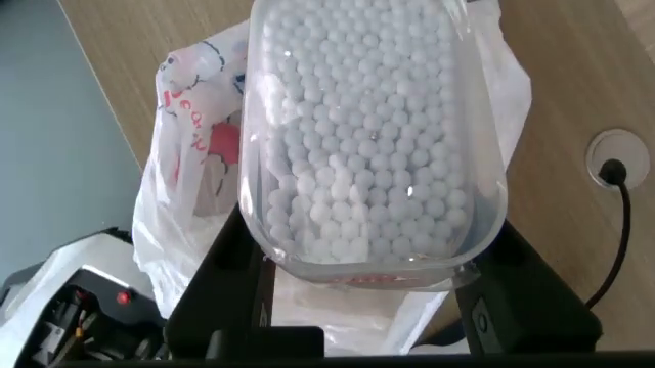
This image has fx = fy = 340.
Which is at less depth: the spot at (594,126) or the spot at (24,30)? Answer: spot at (594,126)
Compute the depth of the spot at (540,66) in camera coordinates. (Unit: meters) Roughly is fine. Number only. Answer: 0.34
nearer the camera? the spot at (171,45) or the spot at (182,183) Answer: spot at (182,183)
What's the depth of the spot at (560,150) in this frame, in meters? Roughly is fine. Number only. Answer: 0.33
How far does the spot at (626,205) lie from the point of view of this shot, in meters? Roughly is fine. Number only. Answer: 0.33
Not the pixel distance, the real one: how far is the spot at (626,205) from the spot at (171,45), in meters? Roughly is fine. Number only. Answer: 0.48
